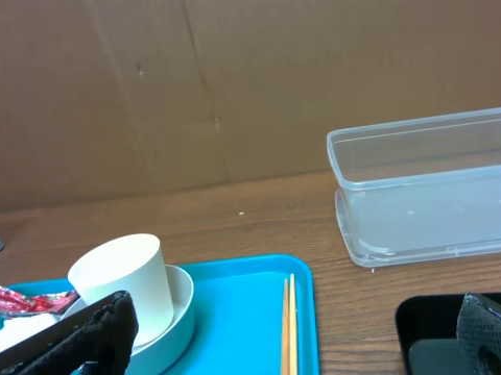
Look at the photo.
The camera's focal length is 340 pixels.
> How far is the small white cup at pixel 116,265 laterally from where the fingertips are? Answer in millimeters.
left: 168
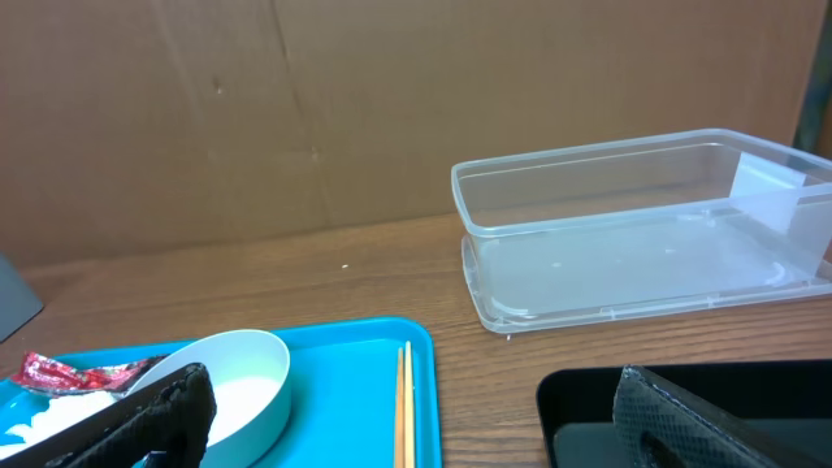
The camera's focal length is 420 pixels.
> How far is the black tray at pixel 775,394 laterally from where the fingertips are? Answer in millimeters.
right: 221
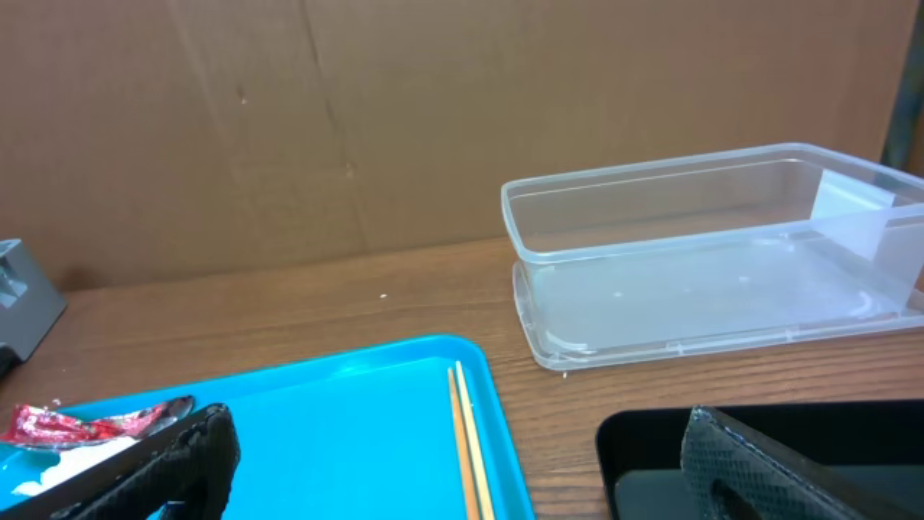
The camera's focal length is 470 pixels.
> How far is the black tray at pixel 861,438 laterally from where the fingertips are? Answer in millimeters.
right: 222
